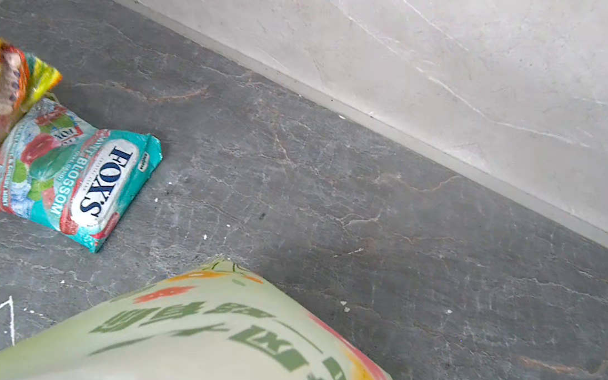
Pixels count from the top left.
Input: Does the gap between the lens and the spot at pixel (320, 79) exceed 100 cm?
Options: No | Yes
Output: No
